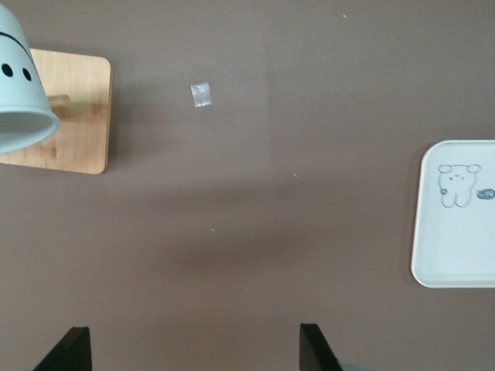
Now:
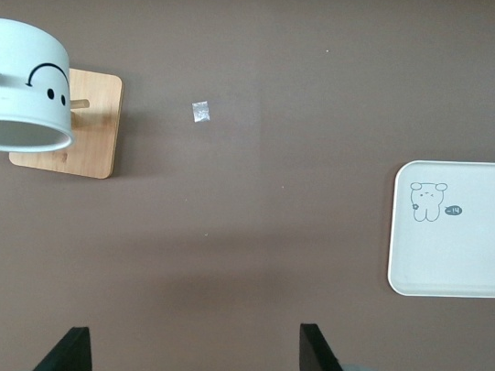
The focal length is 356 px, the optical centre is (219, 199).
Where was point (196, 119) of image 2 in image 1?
[196, 103]
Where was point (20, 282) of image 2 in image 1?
[19, 285]
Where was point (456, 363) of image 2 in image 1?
[483, 354]
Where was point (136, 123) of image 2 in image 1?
[130, 110]
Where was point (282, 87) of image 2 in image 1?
[293, 62]
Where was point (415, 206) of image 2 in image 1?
[444, 191]
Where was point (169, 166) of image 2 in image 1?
[169, 157]
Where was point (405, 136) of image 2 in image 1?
[434, 113]
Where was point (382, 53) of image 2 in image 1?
[410, 16]
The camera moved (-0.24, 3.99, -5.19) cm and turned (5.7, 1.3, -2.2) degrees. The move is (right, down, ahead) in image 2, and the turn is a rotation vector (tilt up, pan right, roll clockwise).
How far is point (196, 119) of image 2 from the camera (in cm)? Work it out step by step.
Same point in image 1: (196, 103)
Lens distortion: small
Without the rotation = (196, 103) rotated by (-5.7, -1.3, 2.2) degrees = (191, 139)
Disparity in y = 139 - 119 = 20 px
Pixels from centre = 139 - 199 = -60 px
Depth = (focal length * move down - pixels from centre * move ahead) / disparity = (356 * 3.99 - (-60) * (-5.19)) / 20 = (1420.44 - 311.4) / 20 = 1109.04 / 20 = 55.5 cm
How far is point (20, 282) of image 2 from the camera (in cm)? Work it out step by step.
Same point in image 1: (19, 285)
Lens distortion: small
Without the rotation = (19, 285) rotated by (-5.7, -1.3, 2.2) degrees = (-2, 317)
Disparity in y = 317 - 282 = 35 px
Pixels from centre = 317 - 199 = 118 px
Depth = (focal length * move down - pixels from centre * move ahead) / disparity = (356 * 3.99 - 118 * (-5.19)) / 35 = (1420.44 - (-612.42)) / 35 = 2032.86 / 35 = 58.1 cm
